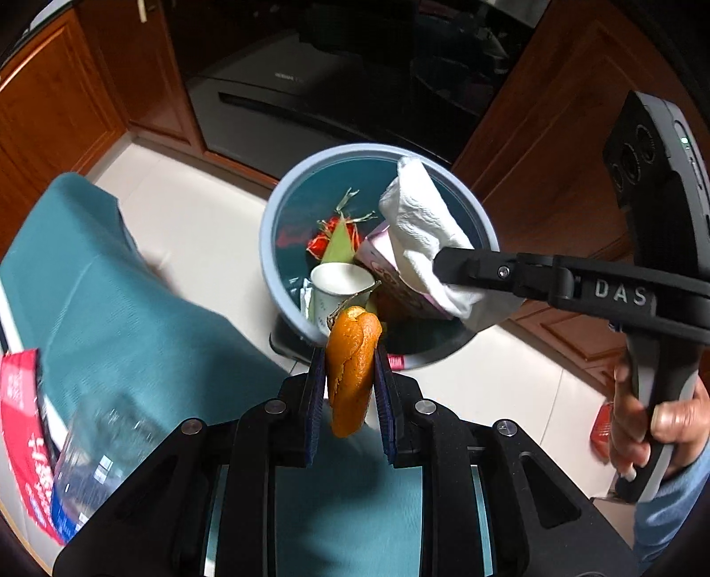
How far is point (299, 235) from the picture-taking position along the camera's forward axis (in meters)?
0.315

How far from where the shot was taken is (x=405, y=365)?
0.199 metres

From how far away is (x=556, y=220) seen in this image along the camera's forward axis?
31.8 centimetres

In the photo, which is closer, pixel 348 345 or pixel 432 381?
pixel 348 345

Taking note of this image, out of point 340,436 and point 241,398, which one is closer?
point 340,436

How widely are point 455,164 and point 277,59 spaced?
31.7 centimetres

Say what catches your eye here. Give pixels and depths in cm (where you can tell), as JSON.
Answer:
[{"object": "teal-covered table", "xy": [111, 320]}, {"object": "white paper napkin", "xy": [422, 222], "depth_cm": 11.7}, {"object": "grey-blue trash bin", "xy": [266, 231], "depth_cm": 22.1}, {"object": "red packet", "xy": [22, 422]}, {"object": "paper cup", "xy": [337, 284], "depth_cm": 29.2}, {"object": "orange peel", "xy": [353, 373], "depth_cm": 10.6}]

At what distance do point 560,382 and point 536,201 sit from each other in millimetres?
700

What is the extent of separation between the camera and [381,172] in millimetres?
299

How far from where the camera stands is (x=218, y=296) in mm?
625

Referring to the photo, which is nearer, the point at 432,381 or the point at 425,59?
the point at 425,59

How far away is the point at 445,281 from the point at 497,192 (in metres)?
0.311

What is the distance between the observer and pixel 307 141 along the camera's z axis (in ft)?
1.480

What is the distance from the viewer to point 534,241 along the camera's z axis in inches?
14.95

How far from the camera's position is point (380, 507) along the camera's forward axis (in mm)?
121

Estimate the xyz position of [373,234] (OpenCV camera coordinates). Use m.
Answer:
(0.024, -0.050, 0.248)

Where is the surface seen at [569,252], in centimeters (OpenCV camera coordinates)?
(37.5, -6.1, 34.7)

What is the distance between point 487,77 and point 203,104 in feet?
1.865
